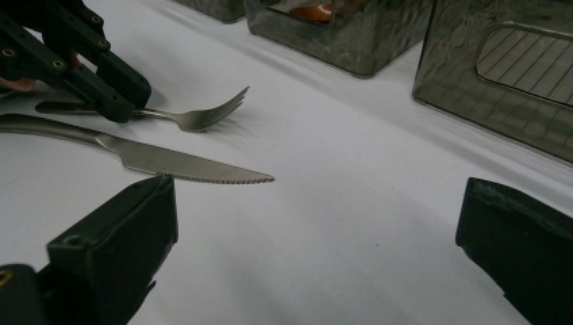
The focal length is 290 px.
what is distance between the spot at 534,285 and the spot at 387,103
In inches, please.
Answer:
6.2 inches
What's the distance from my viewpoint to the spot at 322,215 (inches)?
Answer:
5.9 inches
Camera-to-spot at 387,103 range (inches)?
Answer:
8.1 inches
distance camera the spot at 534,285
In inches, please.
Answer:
2.5 inches
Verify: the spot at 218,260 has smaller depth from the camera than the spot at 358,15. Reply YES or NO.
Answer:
YES
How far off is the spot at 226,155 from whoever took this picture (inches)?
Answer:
7.3 inches
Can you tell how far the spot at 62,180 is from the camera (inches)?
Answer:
7.3 inches
